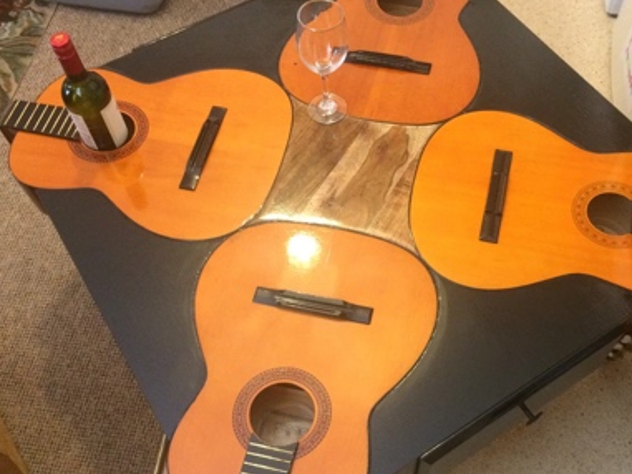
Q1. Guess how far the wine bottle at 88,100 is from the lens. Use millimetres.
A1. The distance between the lens and the wine bottle at 88,100 is 1715 millimetres.

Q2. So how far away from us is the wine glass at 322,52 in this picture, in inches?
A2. The distance between the lens and the wine glass at 322,52 is 69.5 inches.

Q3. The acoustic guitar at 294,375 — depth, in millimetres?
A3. The acoustic guitar at 294,375 is at a depth of 1577 millimetres.

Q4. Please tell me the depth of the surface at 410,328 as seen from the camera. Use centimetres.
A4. The distance between the lens and the surface at 410,328 is 161.8 centimetres.

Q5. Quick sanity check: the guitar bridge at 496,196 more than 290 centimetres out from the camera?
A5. no

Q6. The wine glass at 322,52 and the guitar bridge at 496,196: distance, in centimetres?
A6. The wine glass at 322,52 and the guitar bridge at 496,196 are 37.3 centimetres apart.

